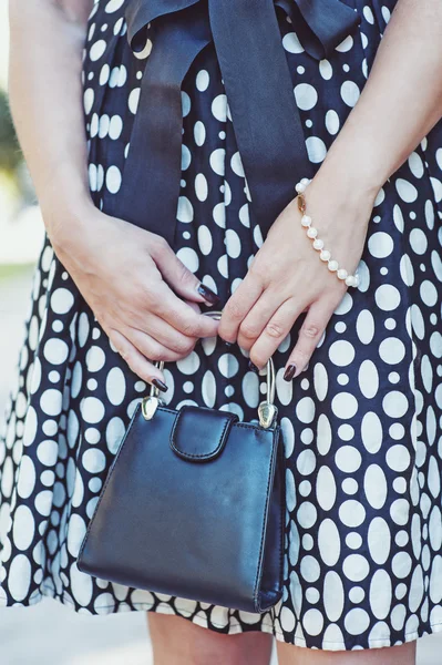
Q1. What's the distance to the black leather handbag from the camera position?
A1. It's 104 cm away.

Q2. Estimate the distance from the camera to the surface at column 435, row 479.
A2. Looks like 111 cm.

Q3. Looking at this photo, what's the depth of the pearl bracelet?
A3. It's about 102 cm away.

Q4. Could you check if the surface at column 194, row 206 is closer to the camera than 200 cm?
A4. Yes

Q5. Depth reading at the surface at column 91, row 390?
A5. I'd estimate 113 cm.

